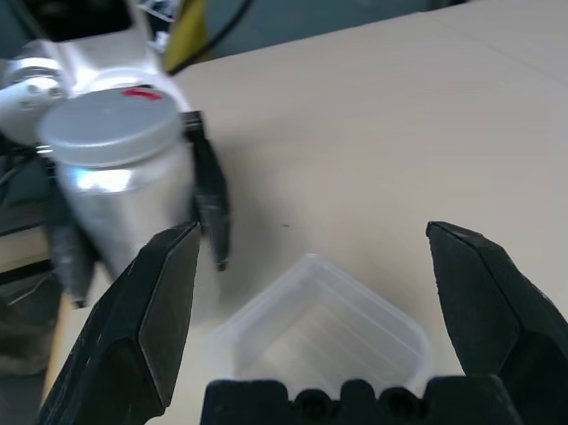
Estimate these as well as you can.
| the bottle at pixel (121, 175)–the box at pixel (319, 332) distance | 17.9 cm |
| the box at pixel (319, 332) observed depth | 27.3 cm |
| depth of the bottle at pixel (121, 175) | 15.2 cm |
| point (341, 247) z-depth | 33.0 cm |
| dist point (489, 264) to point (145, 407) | 8.5 cm |
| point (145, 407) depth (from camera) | 8.3 cm |
